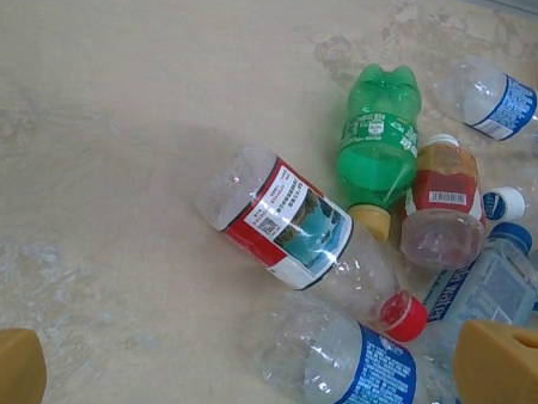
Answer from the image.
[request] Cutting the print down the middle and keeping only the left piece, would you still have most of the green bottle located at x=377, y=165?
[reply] no
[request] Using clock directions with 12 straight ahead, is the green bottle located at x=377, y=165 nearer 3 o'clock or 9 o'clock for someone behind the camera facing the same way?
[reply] 3 o'clock
